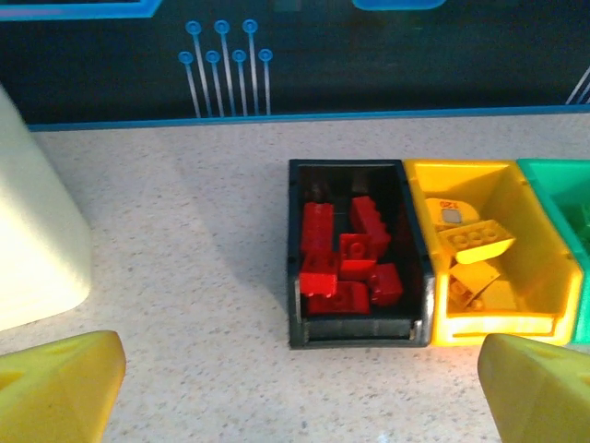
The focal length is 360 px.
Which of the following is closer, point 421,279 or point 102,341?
point 102,341

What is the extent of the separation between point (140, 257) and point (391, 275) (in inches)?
10.42

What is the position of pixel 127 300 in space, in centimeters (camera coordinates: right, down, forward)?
(-16.8, 8.0, 35.9)

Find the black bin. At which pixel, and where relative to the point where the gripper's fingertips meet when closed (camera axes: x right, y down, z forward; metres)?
(359, 330), offset (0.054, 0.058, 0.209)

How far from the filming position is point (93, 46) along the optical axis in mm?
470

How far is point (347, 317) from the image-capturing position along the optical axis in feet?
0.974

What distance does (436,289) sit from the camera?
0.951ft

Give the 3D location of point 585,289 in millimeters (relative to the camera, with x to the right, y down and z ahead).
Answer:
(239, 56, 292)

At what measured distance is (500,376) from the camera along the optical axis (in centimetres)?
8.4

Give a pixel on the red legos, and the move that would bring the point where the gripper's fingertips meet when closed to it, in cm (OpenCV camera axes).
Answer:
[346,263], offset (4.7, 0.6, 24.7)

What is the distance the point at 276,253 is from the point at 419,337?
0.557 feet

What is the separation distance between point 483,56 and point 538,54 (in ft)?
0.278

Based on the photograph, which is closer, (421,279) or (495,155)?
(421,279)

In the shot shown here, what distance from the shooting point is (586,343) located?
0.998 feet

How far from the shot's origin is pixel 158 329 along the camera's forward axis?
34.1 cm

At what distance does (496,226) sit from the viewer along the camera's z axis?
1.153 ft

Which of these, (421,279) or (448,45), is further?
(448,45)

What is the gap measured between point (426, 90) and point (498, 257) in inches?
11.87

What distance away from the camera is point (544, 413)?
0.228 feet
